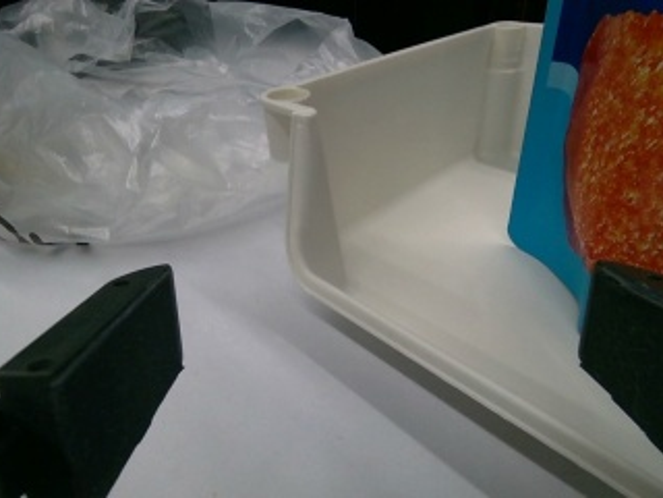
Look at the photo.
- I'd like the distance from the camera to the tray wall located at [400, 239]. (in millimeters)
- The camera is 228 millimetres from the tray wall located at [400, 239].
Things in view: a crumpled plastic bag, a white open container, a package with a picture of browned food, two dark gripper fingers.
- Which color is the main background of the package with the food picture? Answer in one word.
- Blue
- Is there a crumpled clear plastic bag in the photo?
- Yes, a crumpled clear plastic bag lies on the left behind the gripper.
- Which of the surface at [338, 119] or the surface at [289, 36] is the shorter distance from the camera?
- The nearer one is the surface at [338, 119].
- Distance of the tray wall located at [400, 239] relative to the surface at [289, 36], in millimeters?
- That's roughly 191 millimetres.
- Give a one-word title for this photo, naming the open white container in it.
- Tray
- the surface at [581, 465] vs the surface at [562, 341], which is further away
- That would be the surface at [562, 341].
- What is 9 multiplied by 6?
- 9 multiplied by 6 is 54.
